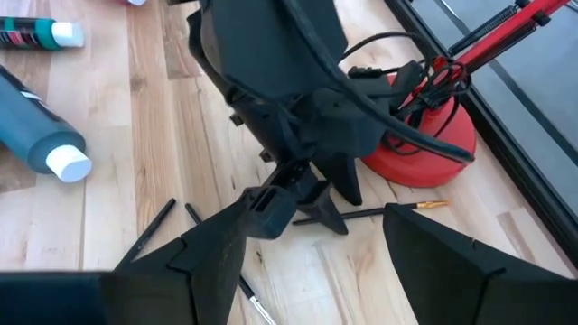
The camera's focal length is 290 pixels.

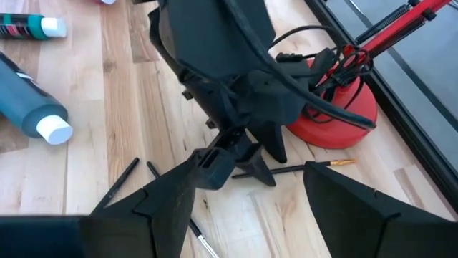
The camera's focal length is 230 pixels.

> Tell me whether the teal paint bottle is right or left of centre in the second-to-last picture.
left
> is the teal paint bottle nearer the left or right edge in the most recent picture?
left
